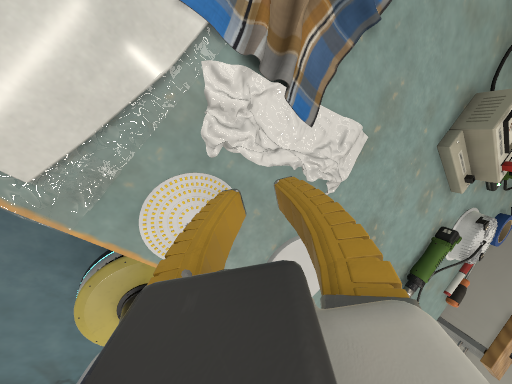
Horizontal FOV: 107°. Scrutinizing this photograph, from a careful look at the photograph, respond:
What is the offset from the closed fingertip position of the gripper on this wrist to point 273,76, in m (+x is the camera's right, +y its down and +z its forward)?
(0.015, -0.127, 0.027)

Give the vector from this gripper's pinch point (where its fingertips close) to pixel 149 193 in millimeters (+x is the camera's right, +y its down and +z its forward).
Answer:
(-109, -5, 17)

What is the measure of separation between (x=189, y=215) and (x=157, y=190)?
4.2cm

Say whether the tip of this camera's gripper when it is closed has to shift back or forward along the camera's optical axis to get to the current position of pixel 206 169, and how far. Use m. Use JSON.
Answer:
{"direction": "forward", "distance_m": 0.033}

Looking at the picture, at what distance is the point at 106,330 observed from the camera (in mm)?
699

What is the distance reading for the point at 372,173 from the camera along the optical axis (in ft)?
1.030

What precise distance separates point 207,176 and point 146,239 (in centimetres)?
9.0

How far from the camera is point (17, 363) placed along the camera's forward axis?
33.44 inches

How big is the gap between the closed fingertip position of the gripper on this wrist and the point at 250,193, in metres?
0.064

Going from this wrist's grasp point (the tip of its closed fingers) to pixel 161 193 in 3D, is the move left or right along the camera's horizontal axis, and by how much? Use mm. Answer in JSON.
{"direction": "left", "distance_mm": 98}

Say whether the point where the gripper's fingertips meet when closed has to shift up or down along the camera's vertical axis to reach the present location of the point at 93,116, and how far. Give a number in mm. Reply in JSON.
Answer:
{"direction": "up", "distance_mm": 67}

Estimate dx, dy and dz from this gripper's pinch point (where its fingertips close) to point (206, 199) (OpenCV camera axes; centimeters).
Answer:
(-5.8, 0.2, 4.1)

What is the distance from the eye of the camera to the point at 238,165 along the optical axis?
0.708ft

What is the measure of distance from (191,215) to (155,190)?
4.5cm

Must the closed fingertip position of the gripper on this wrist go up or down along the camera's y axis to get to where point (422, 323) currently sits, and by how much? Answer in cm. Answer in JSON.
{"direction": "down", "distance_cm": 2.0}

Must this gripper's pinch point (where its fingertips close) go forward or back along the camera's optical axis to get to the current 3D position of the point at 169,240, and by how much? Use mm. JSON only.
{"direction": "forward", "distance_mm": 37}

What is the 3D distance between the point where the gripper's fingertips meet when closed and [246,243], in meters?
0.103

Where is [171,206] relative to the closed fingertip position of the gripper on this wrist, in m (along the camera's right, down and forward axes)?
(-0.091, 0.008, 0.028)

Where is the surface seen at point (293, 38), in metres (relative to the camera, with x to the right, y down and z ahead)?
(0.036, -0.148, 0.181)

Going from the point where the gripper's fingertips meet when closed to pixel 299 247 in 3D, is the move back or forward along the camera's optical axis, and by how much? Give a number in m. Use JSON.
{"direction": "forward", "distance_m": 0.111}
